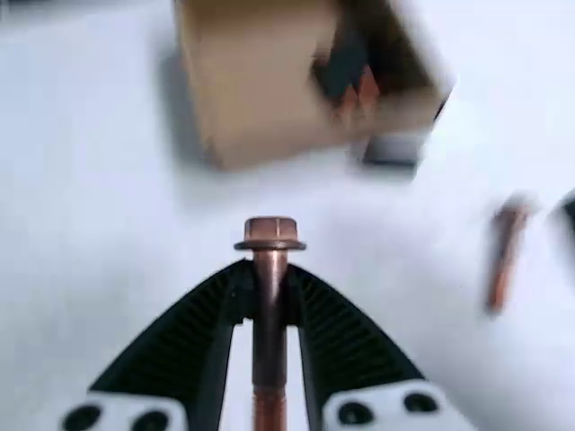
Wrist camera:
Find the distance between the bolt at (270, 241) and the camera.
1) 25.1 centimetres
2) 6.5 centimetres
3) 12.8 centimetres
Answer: 3)
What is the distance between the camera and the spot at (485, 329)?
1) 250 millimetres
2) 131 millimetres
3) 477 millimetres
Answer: 1)
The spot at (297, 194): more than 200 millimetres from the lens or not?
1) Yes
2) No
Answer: 1)
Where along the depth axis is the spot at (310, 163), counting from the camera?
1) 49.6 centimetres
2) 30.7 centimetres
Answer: 2)
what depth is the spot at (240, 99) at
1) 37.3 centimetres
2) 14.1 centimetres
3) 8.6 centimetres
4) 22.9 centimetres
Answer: 1)
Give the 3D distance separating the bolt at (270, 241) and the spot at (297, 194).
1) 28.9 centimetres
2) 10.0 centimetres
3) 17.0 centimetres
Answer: 3)
